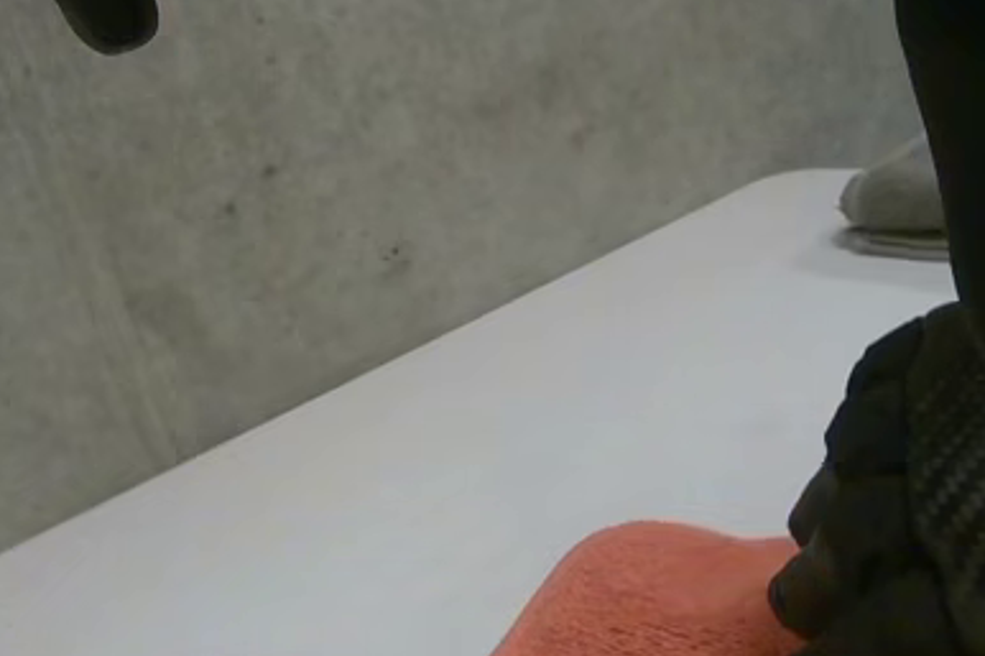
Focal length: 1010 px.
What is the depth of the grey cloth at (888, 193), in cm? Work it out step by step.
Real size ≈ 6.7 cm
Endpoints: (884, 159), (896, 255)
Size in the image = √((896 − 884)² + (255 − 159)²) = 97 px
Depth = focal length × real size ÷ size in the image = 1010 × 6.7 ÷ 97 = 69.8 cm
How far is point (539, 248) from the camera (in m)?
0.86
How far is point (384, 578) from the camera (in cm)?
46.3
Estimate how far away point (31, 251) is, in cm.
62.7
